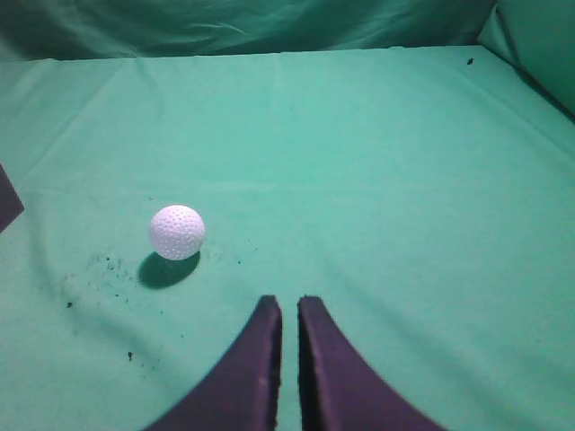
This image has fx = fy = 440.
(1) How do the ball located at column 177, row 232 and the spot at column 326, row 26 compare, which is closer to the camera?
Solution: the ball located at column 177, row 232
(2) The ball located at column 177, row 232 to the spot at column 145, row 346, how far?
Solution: 0.08 m
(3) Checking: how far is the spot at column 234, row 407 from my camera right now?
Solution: 0.07 m
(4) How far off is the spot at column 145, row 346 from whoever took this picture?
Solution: 0.27 m
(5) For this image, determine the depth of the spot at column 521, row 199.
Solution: 0.36 m
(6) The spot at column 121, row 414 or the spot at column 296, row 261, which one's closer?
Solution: the spot at column 121, row 414
